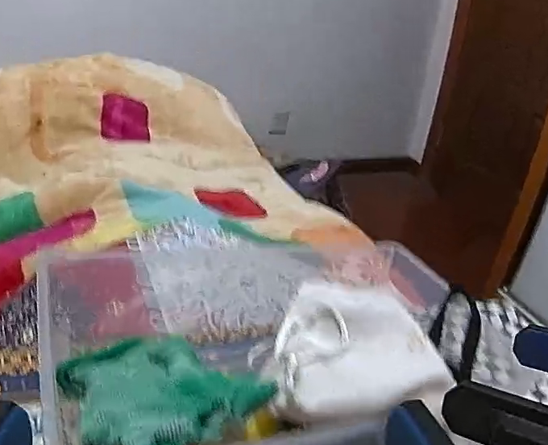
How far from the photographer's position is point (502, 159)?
200.1 cm

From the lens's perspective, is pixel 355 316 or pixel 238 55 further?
pixel 238 55

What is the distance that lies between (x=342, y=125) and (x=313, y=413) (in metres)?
2.07

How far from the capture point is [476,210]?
215.9 centimetres

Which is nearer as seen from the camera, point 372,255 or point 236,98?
point 372,255

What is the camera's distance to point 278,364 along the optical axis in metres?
0.21

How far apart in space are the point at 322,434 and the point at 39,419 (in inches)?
6.28

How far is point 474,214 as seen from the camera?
2.17 metres

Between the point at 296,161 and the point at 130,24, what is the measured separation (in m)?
0.72

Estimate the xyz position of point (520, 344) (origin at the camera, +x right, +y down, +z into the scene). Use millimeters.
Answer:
(113, 51, 199)

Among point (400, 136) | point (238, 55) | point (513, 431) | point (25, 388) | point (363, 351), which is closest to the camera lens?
point (513, 431)

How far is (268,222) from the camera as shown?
0.65 m

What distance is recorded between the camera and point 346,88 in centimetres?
209.2

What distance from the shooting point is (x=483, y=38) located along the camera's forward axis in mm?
1976

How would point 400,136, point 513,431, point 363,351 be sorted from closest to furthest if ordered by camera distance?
point 513,431
point 363,351
point 400,136

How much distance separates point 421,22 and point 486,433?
7.624ft

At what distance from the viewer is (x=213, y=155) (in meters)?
0.82

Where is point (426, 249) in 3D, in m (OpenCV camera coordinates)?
(0.589, 0.094, 1.843)

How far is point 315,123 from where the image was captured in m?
2.09

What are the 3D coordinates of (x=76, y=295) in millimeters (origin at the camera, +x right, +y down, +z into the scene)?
(-118, 43, 278)

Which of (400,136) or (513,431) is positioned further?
(400,136)

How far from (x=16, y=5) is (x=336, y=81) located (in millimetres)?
1295

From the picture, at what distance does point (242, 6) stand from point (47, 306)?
1.66 m
